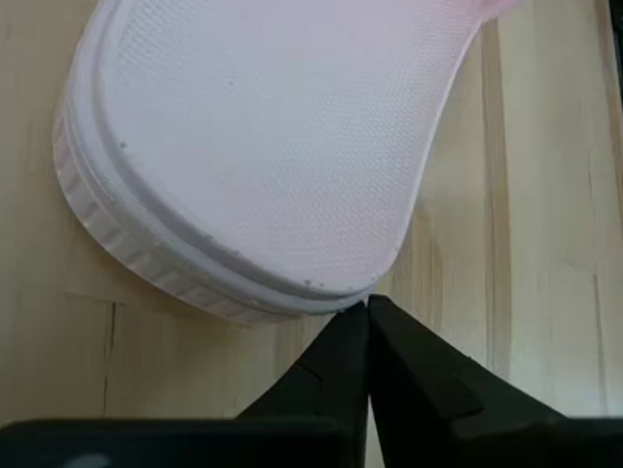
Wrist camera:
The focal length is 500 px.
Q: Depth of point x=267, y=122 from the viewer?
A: Around 4.0 inches
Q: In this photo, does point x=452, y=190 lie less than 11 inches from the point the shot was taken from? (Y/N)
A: Y
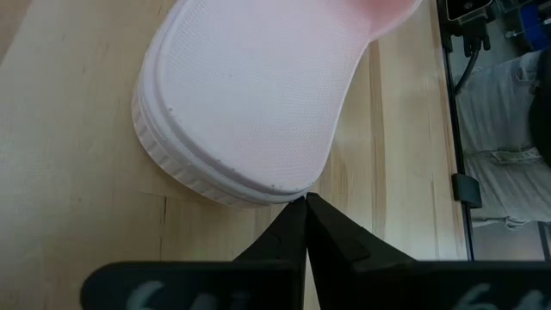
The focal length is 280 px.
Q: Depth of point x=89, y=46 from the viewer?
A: Around 3.8 inches
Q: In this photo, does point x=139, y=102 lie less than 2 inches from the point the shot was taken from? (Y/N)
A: N
